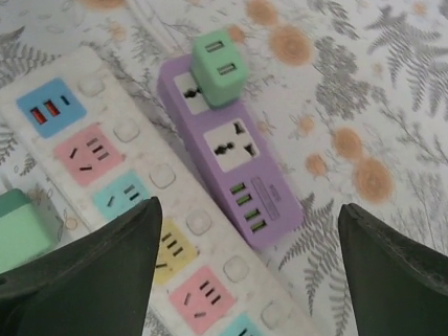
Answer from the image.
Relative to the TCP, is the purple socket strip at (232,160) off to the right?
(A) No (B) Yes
(A)
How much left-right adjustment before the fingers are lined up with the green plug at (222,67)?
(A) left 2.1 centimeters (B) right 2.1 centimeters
(A)
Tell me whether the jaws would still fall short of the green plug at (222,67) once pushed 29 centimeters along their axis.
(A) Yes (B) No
(B)
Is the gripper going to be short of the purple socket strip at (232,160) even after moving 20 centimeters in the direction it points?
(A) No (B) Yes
(A)
